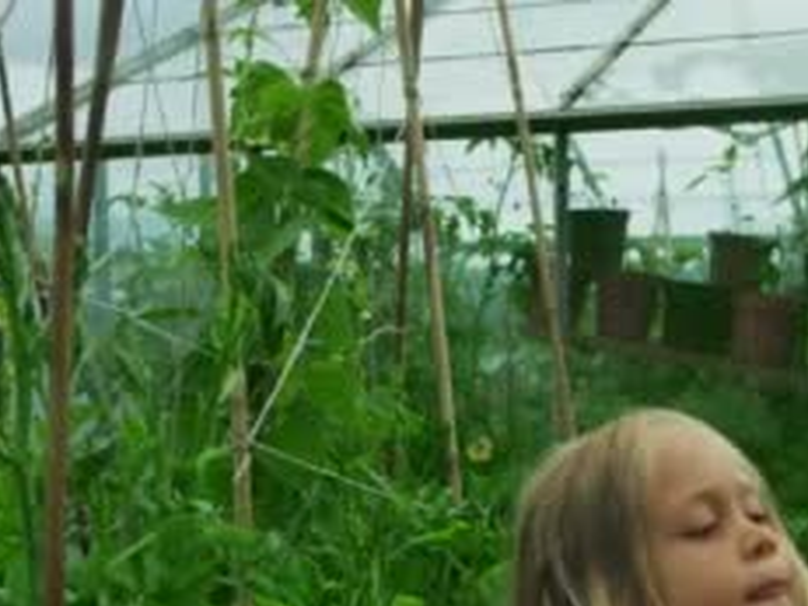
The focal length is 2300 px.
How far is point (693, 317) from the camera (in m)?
5.289
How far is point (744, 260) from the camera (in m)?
5.305
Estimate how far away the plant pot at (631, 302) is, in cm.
539.8
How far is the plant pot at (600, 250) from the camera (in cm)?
549.6
